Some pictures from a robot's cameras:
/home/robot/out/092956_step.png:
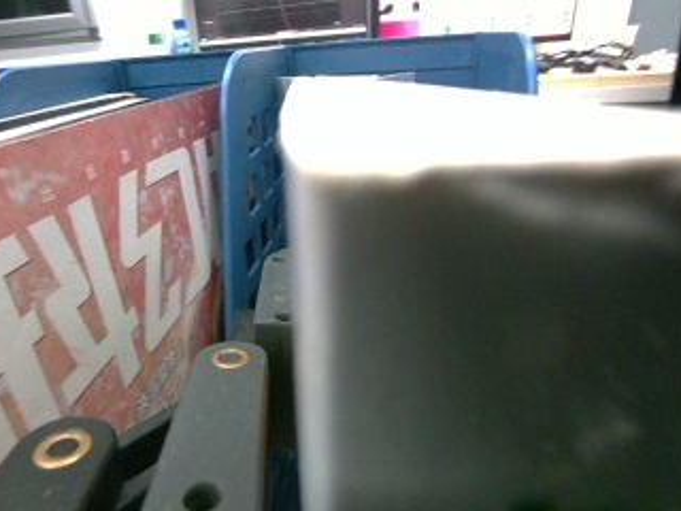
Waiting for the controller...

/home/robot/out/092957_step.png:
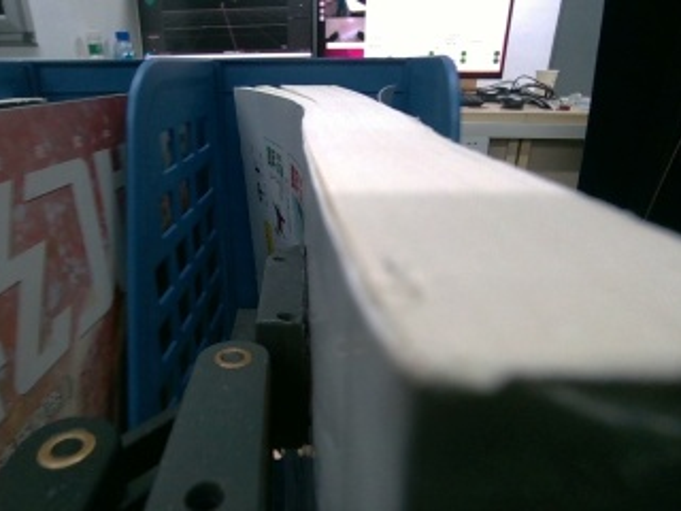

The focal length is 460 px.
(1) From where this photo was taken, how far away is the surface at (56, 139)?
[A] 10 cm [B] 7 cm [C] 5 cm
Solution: [A]
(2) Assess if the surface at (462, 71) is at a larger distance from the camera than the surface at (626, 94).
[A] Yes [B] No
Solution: [A]
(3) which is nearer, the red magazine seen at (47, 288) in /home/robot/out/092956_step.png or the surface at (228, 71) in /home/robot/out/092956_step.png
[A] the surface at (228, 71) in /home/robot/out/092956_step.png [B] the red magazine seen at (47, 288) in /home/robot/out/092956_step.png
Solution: [B]
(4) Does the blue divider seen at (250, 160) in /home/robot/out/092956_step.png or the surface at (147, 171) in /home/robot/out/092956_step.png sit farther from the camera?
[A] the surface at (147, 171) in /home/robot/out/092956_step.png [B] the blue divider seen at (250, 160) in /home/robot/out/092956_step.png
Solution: [B]
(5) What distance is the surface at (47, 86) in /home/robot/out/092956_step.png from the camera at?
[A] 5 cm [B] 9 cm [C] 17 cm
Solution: [C]
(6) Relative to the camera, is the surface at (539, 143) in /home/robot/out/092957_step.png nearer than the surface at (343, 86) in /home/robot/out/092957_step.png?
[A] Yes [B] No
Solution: [B]
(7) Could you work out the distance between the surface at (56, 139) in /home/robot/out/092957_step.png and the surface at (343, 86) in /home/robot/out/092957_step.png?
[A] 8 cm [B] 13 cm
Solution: [B]
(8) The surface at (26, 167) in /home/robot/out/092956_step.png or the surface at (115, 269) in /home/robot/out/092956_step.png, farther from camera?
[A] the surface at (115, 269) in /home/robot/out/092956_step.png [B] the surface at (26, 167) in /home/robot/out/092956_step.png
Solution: [A]
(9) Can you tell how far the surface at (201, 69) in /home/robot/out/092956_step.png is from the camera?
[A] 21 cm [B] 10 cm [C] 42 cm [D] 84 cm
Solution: [A]
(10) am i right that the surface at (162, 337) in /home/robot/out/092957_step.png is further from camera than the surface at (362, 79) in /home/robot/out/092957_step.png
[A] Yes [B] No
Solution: [B]
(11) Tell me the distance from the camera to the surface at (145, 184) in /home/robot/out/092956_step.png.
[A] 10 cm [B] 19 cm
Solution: [A]
